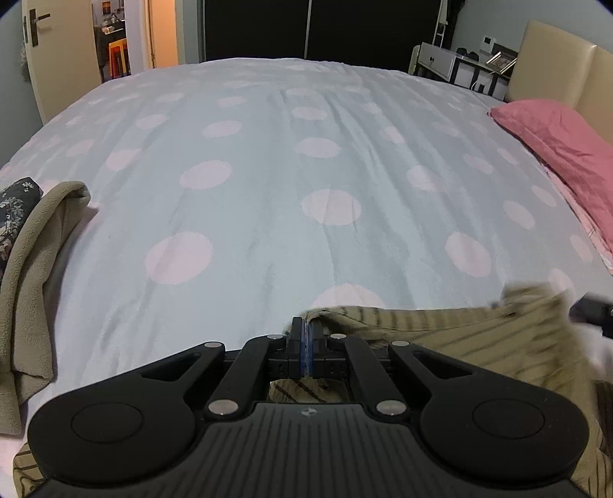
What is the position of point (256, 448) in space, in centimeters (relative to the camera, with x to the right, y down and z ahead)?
(-1.1, 3.8, 4.9)

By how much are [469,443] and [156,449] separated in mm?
66

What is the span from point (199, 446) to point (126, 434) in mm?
18

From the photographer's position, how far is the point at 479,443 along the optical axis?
43 mm

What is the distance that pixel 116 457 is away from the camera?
37 millimetres

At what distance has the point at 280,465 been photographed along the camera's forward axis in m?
0.045

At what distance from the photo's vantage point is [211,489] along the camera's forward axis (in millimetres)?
37

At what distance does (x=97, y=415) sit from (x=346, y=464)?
5.9 centimetres

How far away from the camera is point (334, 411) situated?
61mm

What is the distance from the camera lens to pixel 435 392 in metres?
0.063

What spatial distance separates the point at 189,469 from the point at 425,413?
53 millimetres

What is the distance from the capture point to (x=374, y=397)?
0.066m

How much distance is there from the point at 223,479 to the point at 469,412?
5.5 centimetres

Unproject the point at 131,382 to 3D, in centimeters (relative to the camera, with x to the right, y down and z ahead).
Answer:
(-5.0, 3.3, 6.2)

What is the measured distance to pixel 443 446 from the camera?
0.045 metres

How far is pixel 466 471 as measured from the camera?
38mm

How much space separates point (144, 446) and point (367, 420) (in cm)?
5.0

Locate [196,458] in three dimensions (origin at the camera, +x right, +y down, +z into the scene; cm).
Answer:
(-2.3, 4.0, 4.3)
